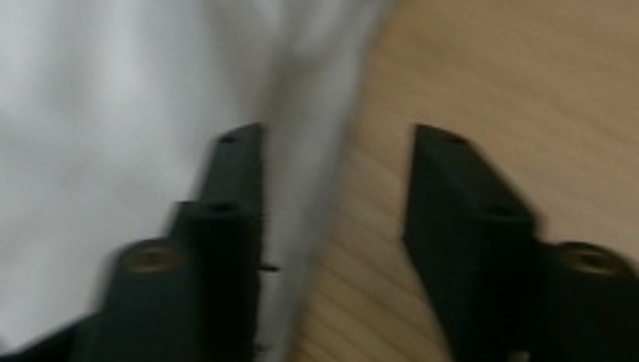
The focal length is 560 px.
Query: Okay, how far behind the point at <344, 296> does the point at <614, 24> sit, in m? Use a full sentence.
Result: The point at <614, 24> sits deeper in the scene than the point at <344, 296>, by 0.028 metres.
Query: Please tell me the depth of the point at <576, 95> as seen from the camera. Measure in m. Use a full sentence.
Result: The point at <576, 95> lies at roughly 0.174 metres from the camera.
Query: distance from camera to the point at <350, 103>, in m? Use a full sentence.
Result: As far as I can tell, the point at <350, 103> is 0.178 metres from the camera.
